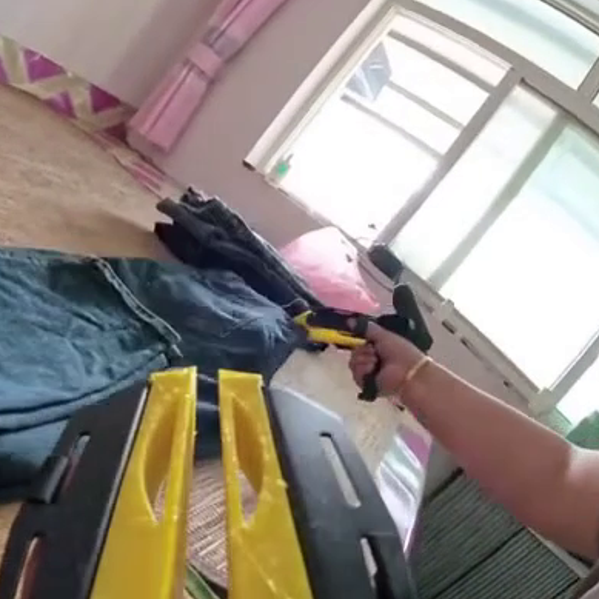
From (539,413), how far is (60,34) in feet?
8.733

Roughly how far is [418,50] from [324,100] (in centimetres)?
55.9

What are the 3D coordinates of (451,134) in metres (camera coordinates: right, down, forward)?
(0.725, -0.770, 1.933)

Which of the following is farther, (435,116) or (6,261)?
(435,116)

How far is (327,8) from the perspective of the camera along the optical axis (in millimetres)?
1974

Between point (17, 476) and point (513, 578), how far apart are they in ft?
5.878

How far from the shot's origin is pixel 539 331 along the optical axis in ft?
5.731

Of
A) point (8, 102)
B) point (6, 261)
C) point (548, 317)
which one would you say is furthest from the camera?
point (548, 317)

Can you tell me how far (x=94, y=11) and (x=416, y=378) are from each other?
2.135 metres

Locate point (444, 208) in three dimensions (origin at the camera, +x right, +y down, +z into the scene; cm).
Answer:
(65.2, -41.1, 190.7)

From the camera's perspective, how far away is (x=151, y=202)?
1.227 m

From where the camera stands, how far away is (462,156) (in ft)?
6.189

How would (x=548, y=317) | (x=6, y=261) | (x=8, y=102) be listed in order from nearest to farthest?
(x=6, y=261) < (x=8, y=102) < (x=548, y=317)

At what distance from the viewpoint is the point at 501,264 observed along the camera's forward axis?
5.996ft

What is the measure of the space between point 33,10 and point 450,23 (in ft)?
6.300

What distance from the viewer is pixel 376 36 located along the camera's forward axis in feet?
6.660

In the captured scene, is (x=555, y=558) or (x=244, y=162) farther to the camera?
(x=244, y=162)

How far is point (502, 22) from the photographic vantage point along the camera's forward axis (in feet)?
6.146

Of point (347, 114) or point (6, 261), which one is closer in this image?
point (6, 261)

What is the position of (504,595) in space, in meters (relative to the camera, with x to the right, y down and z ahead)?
(0.852, 1.084, 1.348)

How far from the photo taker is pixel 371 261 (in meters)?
1.869

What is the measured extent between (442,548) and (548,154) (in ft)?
5.616

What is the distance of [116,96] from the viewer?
6.746 ft
